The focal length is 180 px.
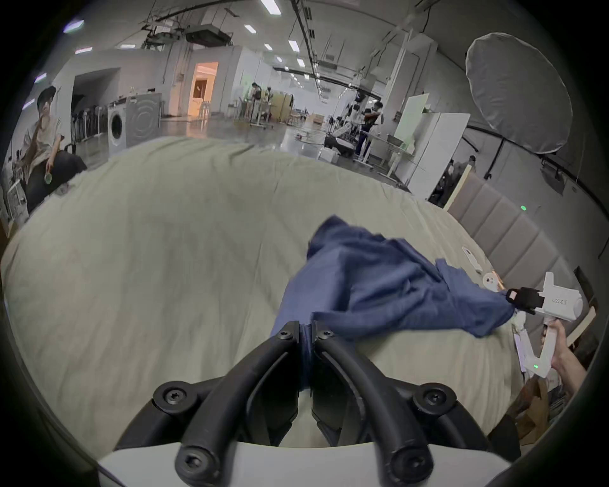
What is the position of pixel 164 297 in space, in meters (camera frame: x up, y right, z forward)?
(-0.065, -0.171, 0.172)

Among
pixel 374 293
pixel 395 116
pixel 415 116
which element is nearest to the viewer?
pixel 374 293

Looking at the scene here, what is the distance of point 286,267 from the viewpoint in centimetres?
26.9

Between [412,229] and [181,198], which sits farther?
[412,229]

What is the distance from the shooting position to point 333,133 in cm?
348.8

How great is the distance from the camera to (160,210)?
0.913 feet

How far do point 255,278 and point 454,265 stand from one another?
578mm

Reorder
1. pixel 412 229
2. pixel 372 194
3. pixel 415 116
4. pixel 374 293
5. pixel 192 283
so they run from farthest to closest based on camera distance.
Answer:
pixel 415 116
pixel 372 194
pixel 412 229
pixel 374 293
pixel 192 283

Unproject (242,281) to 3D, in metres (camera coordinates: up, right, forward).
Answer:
(-0.049, -0.082, 0.227)

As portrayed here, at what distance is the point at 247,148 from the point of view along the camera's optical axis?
693mm

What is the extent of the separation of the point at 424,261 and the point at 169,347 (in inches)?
18.02

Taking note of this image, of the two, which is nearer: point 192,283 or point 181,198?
point 192,283

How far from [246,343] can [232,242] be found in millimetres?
162

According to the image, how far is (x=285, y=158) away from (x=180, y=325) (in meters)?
0.71

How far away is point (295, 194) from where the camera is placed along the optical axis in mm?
459

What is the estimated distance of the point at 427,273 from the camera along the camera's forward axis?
326 mm

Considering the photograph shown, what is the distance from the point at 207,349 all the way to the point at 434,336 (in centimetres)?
33.9

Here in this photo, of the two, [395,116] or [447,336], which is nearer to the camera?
[447,336]

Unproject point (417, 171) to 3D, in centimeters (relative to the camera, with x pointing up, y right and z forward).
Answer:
(136.8, 210.9, 280.0)

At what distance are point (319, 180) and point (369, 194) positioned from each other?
0.20 metres

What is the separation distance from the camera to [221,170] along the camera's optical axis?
0.46 metres

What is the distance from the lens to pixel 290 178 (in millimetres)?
535

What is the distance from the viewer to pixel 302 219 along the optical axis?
37.8 centimetres
